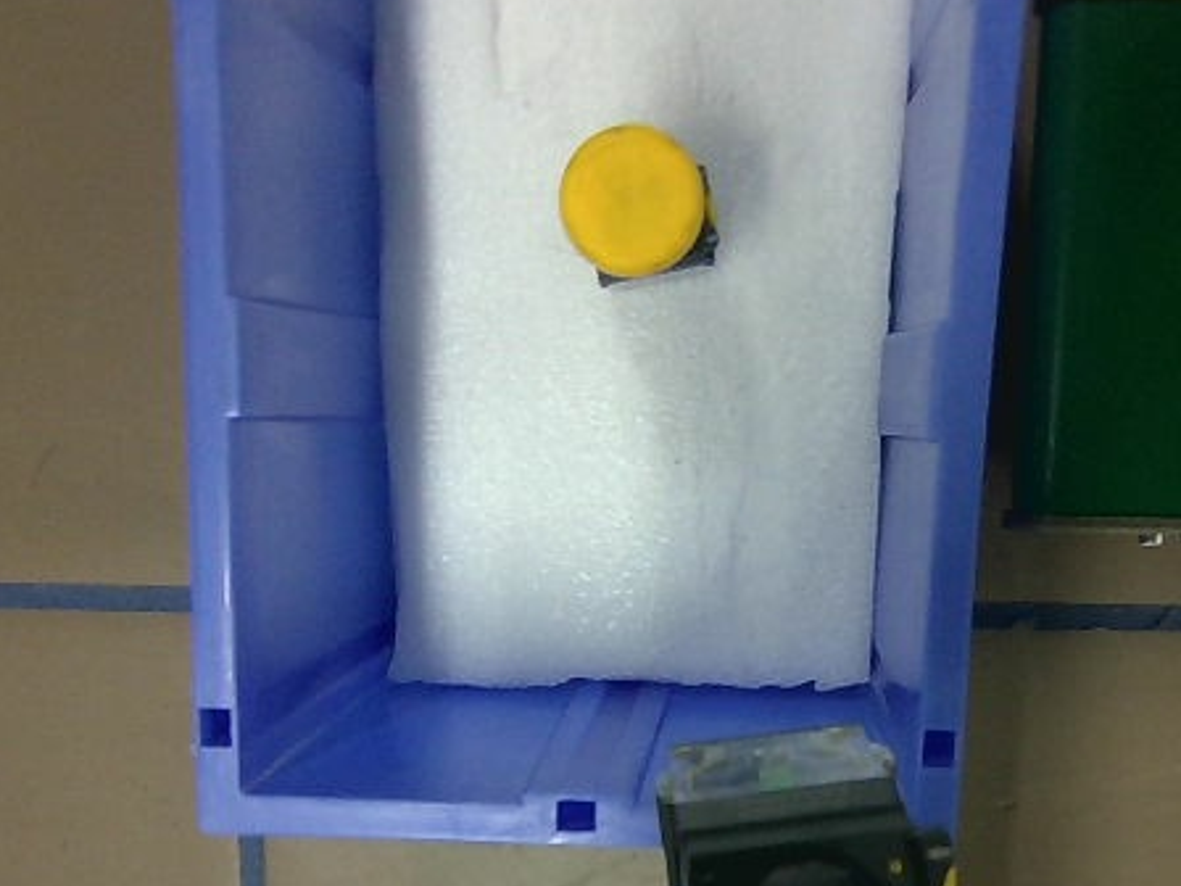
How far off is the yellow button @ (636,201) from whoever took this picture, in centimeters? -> 32.4 centimeters
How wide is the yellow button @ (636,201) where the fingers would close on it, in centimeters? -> 3.9 centimeters
